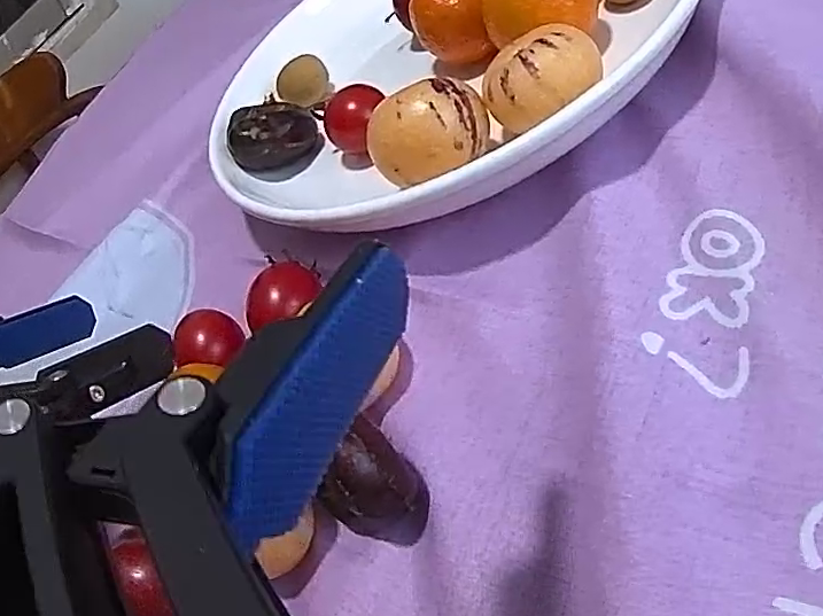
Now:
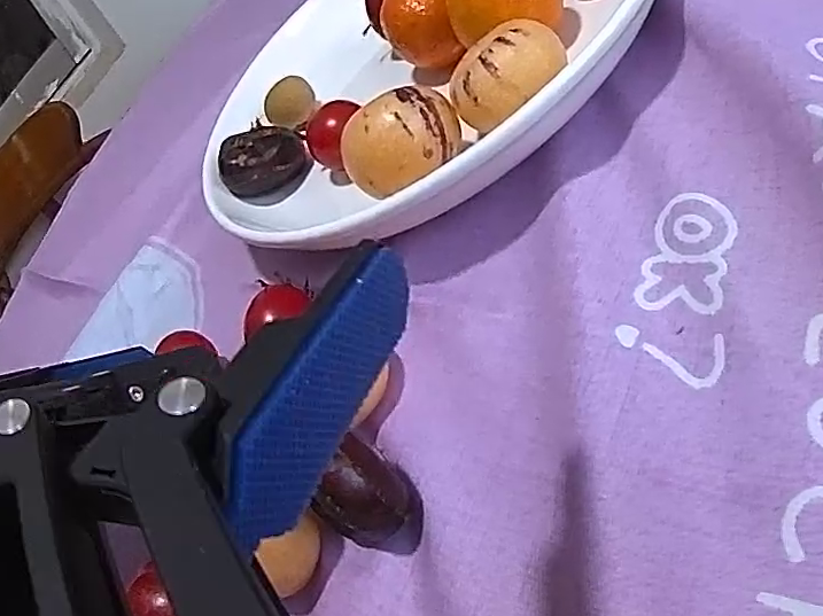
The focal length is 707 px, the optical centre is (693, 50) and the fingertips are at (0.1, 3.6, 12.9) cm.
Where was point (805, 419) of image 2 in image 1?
out of view
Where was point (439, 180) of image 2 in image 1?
[465, 176]
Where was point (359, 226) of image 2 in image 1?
[376, 213]
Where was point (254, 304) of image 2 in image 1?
[258, 281]
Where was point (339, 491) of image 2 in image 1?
[350, 476]
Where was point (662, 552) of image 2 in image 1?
[684, 554]
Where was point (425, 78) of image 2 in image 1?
[450, 72]
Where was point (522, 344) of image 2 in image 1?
[542, 342]
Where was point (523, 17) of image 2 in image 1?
[563, 22]
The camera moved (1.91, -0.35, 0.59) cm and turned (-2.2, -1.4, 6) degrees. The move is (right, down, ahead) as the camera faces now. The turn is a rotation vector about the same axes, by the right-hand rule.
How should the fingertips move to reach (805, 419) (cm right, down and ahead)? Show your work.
In image 1: out of view, so can't triangulate
Estimated depth ≈ 14.5 cm
Right of the camera ≈ 2.6 cm
Down from the camera ≈ 8.5 cm
From the fingertips = (right, down, depth) - fingertips = (2.6, 8.5, 14.5) - (0.1, 3.6, 12.9) = (2.5, 4.9, 1.6) cm
If I closed now, would that point be between the fingertips? no
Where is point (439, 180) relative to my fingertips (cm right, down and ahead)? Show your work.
In image 1: (465, 176)
Lens distortion: too large to triangulate
Estimated depth ≈ 20.3 cm
Right of the camera ≈ -7.8 cm
Down from the camera ≈ 4.0 cm
From the fingertips = (right, down, depth) - fingertips = (-7.8, 4.0, 20.3) - (0.1, 3.6, 12.9) = (-7.9, 0.4, 7.4) cm
If I closed now, would that point be between the fingertips? no
